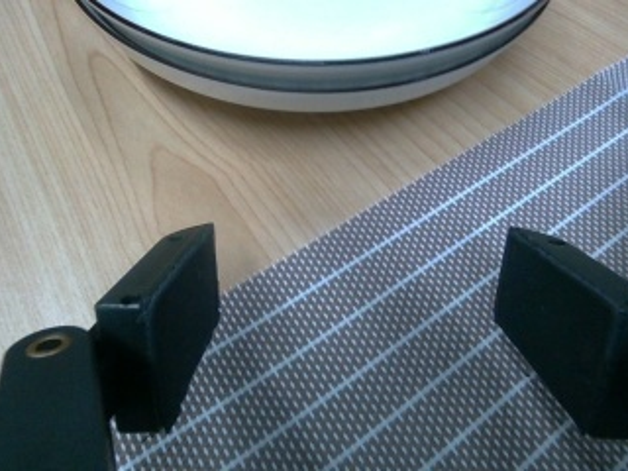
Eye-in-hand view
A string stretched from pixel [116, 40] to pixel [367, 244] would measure 0.094 meters.
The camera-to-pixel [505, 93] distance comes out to 0.161 meters.
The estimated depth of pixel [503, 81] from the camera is 0.165 meters.
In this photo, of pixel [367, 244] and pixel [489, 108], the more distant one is pixel [489, 108].
